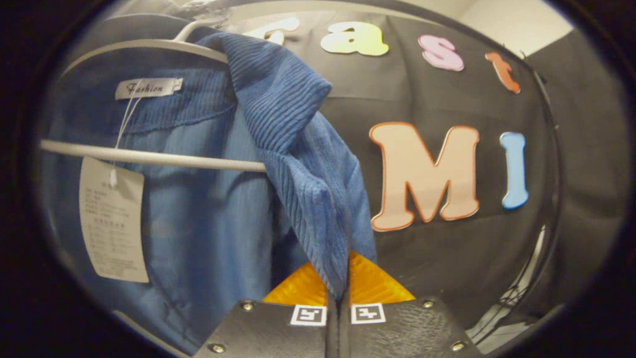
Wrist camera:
From the camera, how far is the spot at pixel (249, 61)?
~10.6 centimetres
in the picture how much farther away the spot at pixel (482, 247) is than the spot at pixel (278, 296)
~32.5 centimetres
What's the distance from my viewpoint to the spot at pixel (494, 122)?
~43.5 centimetres
How far would I have to move to get from the spot at pixel (468, 116) to the spot at pixel (494, 122) in a straight line?
~13.0 centimetres
